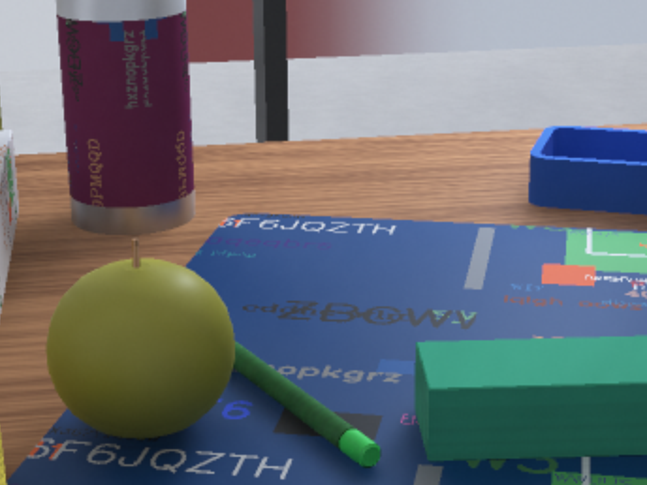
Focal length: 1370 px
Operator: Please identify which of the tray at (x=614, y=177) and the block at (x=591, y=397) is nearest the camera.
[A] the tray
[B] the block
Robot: B
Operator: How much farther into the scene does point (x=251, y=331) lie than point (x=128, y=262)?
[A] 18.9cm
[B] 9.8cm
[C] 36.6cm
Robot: B
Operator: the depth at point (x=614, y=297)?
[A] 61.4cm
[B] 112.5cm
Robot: A
